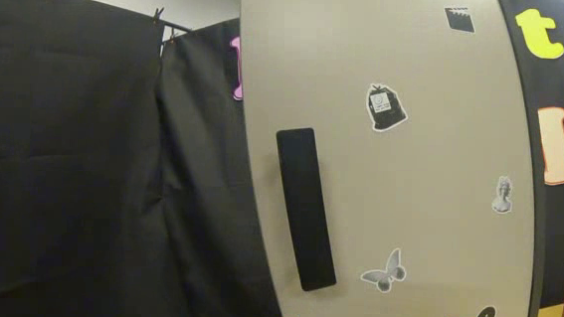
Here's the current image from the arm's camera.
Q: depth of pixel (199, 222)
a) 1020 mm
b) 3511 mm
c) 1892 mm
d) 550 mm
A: a)
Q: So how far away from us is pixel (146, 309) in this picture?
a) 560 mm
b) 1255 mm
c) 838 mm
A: c)
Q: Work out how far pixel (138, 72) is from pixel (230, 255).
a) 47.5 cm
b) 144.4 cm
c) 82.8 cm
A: c)
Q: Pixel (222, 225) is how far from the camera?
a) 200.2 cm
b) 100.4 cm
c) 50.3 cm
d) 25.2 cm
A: b)
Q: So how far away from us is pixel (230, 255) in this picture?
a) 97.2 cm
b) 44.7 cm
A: a)
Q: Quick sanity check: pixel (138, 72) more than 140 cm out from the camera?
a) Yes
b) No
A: b)
